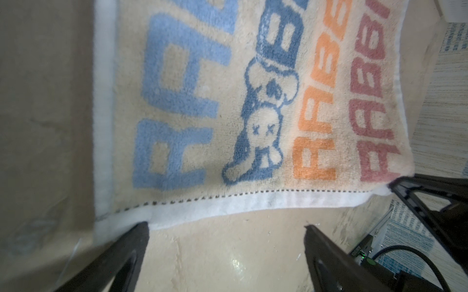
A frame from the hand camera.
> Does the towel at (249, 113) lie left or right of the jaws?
right
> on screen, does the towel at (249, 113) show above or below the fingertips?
above
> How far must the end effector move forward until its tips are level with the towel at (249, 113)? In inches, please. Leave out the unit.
1.8
